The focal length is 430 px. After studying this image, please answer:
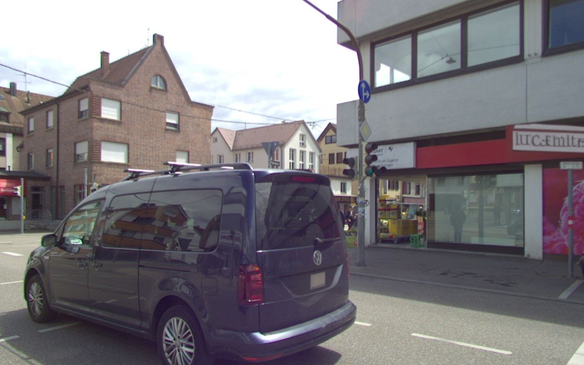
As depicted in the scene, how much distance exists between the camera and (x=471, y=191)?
1513 cm

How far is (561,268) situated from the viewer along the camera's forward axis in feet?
34.7

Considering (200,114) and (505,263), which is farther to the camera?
(200,114)

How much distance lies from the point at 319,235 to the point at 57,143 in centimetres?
3351

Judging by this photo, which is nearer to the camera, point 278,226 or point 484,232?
point 278,226

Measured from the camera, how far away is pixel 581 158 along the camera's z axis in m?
9.44

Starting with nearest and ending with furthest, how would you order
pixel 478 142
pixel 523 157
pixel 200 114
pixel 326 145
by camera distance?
pixel 523 157
pixel 478 142
pixel 200 114
pixel 326 145

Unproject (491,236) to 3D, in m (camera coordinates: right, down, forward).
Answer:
(5.87, 1.58, 13.06)

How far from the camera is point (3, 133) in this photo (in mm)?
42883

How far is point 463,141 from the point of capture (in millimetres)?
13244

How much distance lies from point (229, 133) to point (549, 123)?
39.6 metres

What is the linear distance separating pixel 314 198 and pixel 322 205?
0.33ft

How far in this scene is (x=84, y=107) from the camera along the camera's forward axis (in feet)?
95.4

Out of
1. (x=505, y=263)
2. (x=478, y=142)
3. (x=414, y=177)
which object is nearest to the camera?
(x=505, y=263)

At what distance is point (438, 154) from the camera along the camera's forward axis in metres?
13.4

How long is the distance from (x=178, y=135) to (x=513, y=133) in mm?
26257

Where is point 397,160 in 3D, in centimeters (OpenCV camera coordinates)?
(340, -69, 1416)

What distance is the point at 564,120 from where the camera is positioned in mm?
11479

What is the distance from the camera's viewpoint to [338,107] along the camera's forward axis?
15.6 meters

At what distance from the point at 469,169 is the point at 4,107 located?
50670 mm

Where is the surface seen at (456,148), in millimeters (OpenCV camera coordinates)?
(4827, -949, 13007)

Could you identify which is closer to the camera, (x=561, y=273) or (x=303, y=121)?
(x=561, y=273)

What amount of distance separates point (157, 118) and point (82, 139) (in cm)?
564
